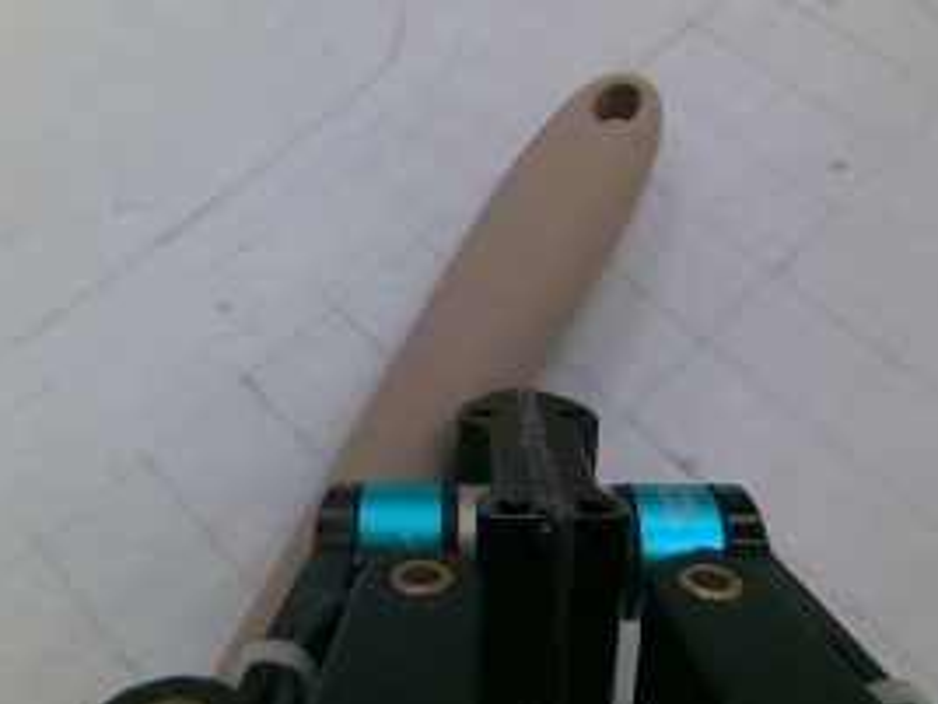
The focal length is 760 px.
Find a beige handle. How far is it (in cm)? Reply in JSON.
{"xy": [526, 267], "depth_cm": 10.3}
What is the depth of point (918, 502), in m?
0.114
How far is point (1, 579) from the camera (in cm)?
11.0
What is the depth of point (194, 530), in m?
0.113
